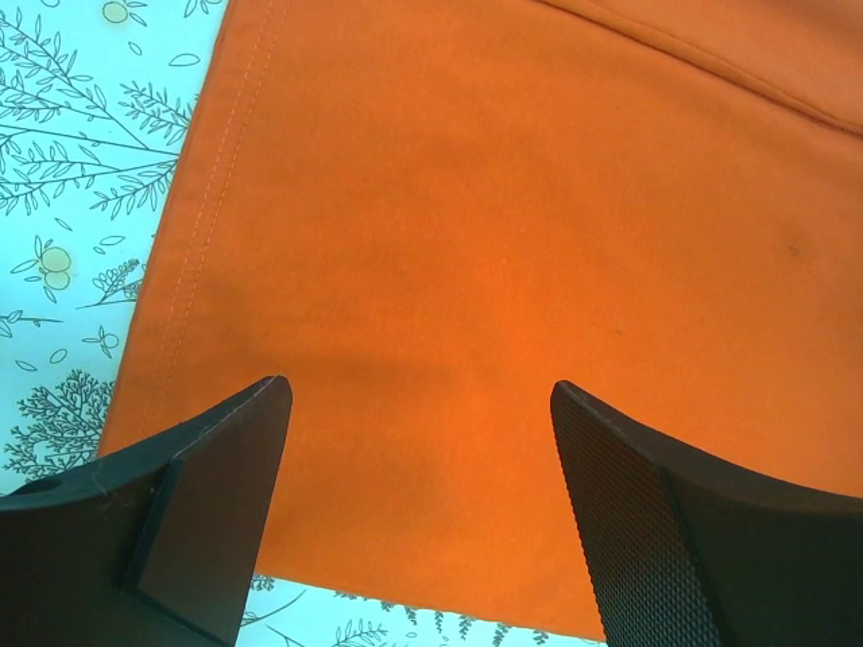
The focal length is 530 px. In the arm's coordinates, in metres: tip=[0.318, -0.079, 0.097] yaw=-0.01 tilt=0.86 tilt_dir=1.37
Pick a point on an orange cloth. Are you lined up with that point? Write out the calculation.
Orange cloth: pixel (445, 208)
Spot straight below the gripper: (378, 364)
Offset right in the image: about 0.027 m
Offset up in the image: about 0.066 m
Image right, in the arm's axes = (cos(yaw), sin(yaw)) = (cos(-0.01), sin(-0.01)) = (1.000, -0.010)
Image up, in the arm's axes = (-sin(yaw), cos(yaw)) = (0.010, 1.000)
Move = offset right * image right + offset up * image up = 0.027 * (1.000, -0.010) + 0.066 * (0.010, 1.000) = (0.028, 0.066) m
New position = tip + move = (0.318, -0.079) + (0.028, 0.066) = (0.346, -0.013) m
Distance to move = sqrt(0.028^2 + 0.066^2) = 0.072 m
Lined up (within 0.02 m)? 0.072 >= 0.02, so no
